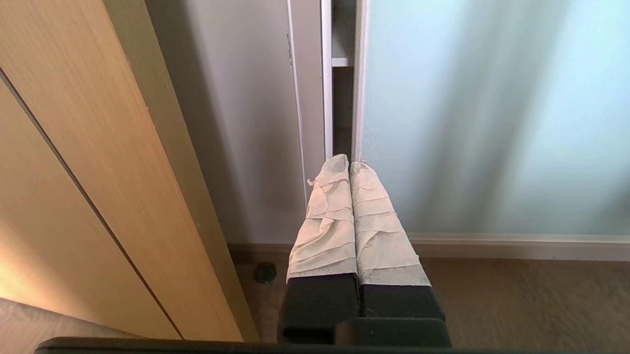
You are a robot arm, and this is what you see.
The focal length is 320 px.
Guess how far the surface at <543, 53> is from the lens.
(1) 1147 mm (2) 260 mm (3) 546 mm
(3) 546 mm
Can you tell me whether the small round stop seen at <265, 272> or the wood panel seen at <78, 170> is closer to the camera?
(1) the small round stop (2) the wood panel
(2) the wood panel
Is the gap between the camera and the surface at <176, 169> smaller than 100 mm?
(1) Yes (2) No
(2) No
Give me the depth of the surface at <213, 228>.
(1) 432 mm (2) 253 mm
(1) 432 mm
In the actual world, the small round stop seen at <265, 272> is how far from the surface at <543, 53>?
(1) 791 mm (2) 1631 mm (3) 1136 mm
(1) 791 mm
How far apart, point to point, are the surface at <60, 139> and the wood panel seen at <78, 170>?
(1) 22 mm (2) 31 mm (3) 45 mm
(3) 45 mm
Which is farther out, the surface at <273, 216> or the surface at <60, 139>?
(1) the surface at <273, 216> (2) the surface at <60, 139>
(1) the surface at <273, 216>
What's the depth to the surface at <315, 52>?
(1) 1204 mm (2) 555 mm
(2) 555 mm
